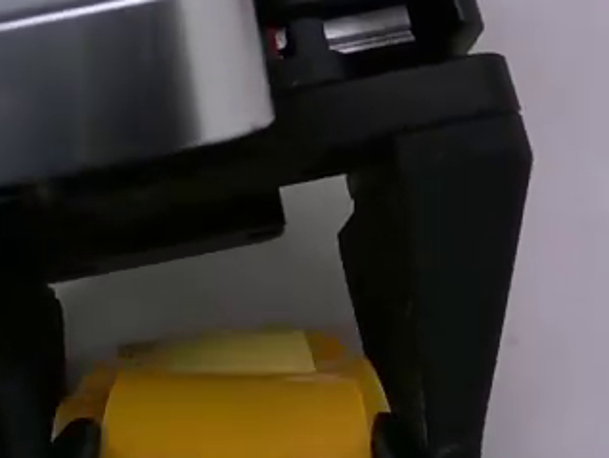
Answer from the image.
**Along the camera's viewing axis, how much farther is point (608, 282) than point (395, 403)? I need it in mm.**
57 mm

